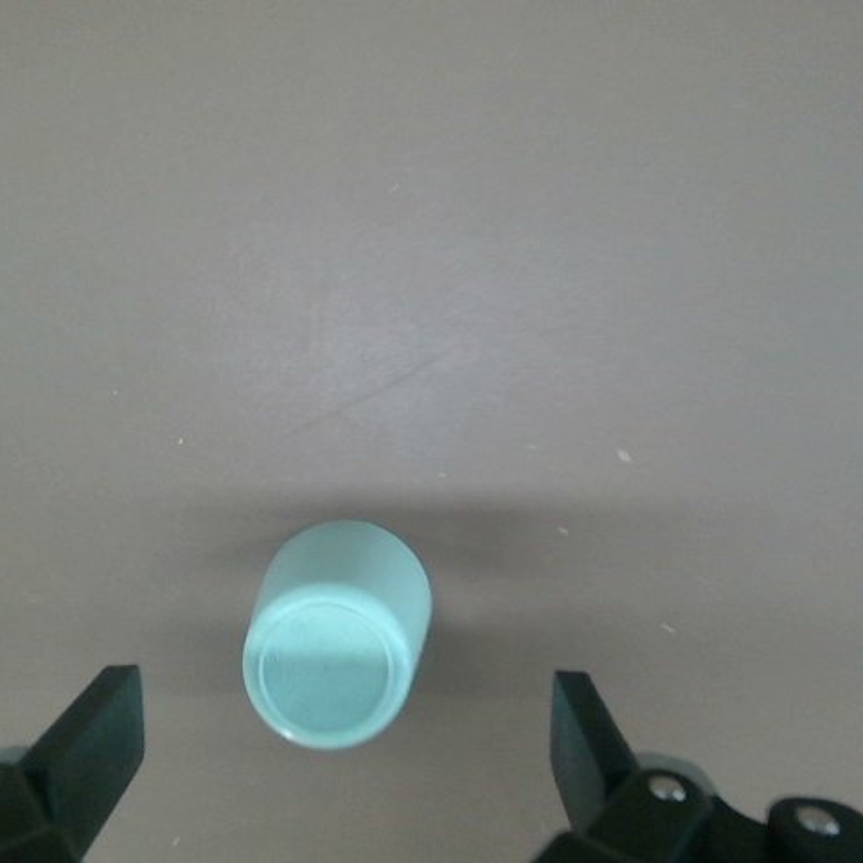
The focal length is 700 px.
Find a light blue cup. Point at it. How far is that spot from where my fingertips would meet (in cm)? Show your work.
Where the fingertips would meet: at (354, 687), depth ≈ 16.4 cm
Light blue cup: at (342, 615), depth ≈ 22.6 cm
Forward = object depth - fingertip depth = 22.6 - 16.4 = 6.2 cm
Right of the fingertips ≈ -0.8 cm
Down from the fingertips ≈ -0.1 cm
Straight-line distance = sqrt(forward^2 + right^2 + down^2) = sqrt(6.2^2 + (-0.8)^2 + (-0.1)^2) = 6.3 cm
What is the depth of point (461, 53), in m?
0.30
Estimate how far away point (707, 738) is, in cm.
30.9
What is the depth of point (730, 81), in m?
0.30
